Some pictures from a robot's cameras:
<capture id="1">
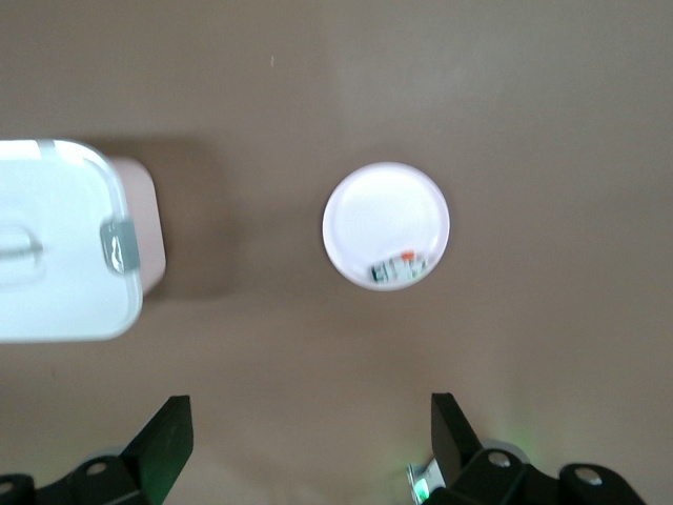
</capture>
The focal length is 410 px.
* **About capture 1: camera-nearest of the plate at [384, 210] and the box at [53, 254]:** The box.
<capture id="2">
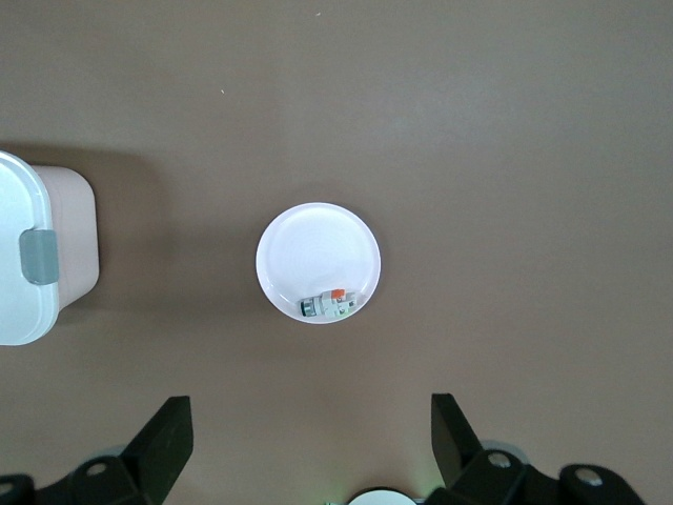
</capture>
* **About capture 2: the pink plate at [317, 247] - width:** 18.3 centimeters.
